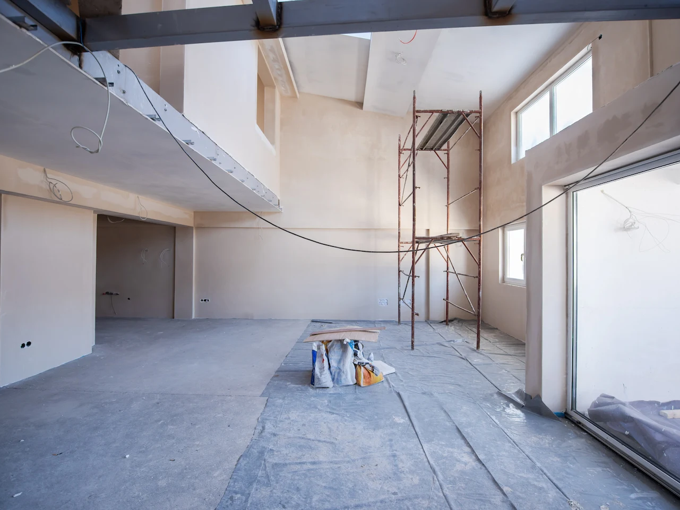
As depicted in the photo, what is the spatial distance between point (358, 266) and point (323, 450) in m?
4.21

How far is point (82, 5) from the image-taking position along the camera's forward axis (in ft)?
4.22

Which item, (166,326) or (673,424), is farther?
(166,326)

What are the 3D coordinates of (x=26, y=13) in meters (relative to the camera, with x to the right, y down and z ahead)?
(-1.15, -0.89, 1.10)

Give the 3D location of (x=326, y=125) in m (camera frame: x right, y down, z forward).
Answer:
(-0.27, -2.53, 5.98)

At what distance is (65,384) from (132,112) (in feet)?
9.06

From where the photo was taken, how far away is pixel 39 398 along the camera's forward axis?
103 inches

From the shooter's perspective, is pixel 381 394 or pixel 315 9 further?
pixel 381 394

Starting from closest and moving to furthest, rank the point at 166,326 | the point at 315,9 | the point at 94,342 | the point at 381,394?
1. the point at 315,9
2. the point at 381,394
3. the point at 94,342
4. the point at 166,326

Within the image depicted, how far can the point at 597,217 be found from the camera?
7.48ft

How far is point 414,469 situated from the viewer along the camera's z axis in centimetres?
173

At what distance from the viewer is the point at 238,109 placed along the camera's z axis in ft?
12.1

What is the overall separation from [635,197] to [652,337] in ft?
3.21

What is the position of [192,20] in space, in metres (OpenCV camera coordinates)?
(-0.61, -0.97, 1.26)

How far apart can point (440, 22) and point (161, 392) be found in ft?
10.9

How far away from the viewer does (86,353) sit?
3.83 metres

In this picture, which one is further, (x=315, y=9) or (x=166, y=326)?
(x=166, y=326)

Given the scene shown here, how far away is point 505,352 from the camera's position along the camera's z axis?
397 cm

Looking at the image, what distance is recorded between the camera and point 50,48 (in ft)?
3.94

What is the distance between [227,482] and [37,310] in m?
3.13

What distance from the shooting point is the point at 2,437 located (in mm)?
2023

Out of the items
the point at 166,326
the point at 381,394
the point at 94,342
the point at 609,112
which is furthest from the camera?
the point at 166,326

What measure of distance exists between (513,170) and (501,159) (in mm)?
471
